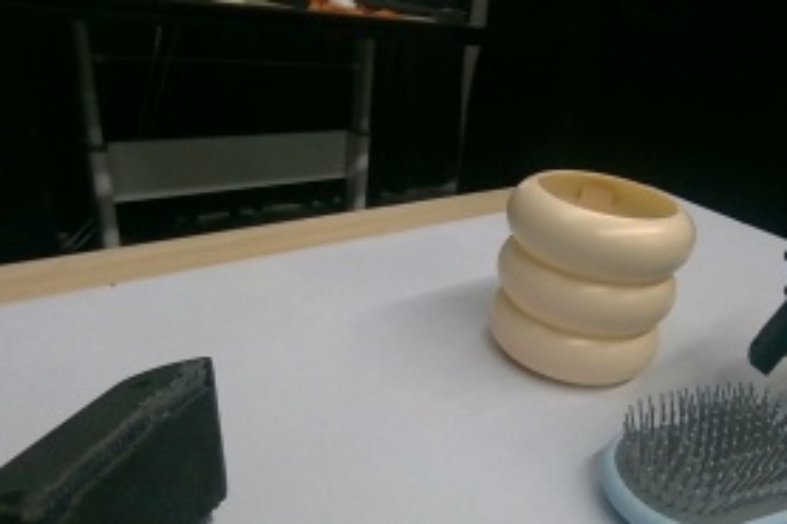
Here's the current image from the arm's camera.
the cream holder seen at (x=598, y=247), width
1: 4.4 cm
2: 9.5 cm
2
What's the 3D distance the cream holder seen at (x=598, y=247) to the hairbrush seen at (x=711, y=463)?
1: 6.6 cm
2: 11.2 cm
2
